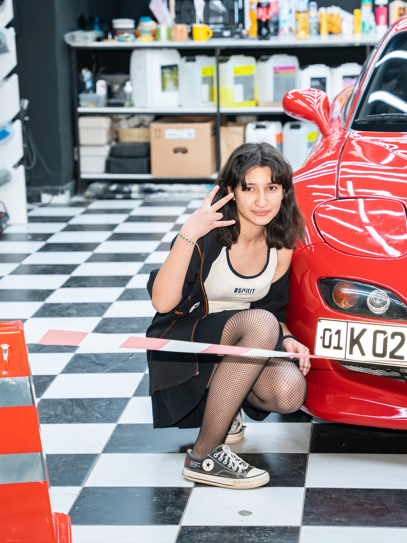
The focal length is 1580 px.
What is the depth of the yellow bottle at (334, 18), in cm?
1005.0
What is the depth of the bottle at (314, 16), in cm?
1000.0
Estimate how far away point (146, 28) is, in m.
9.799
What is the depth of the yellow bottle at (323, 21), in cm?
1000.0
